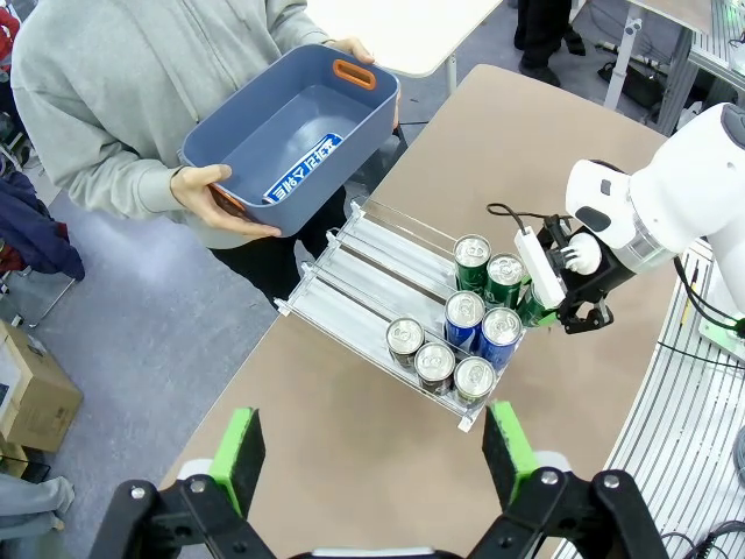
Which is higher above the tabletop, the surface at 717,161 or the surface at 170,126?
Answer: It's the surface at 717,161.
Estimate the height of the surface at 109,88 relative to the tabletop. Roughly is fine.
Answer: Its height is 41 cm.
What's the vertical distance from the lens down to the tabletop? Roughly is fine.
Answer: The camera is at 65 cm.
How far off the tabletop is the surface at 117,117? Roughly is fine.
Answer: Its height is 37 cm.
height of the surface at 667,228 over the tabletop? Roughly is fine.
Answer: It's 36 cm up.
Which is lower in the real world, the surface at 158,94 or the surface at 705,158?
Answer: It's the surface at 158,94.
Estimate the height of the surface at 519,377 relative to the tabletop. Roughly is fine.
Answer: Its height is 0 cm.
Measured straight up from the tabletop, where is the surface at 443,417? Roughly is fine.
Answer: It's 0 cm up.
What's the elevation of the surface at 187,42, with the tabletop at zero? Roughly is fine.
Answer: It's 40 cm up.
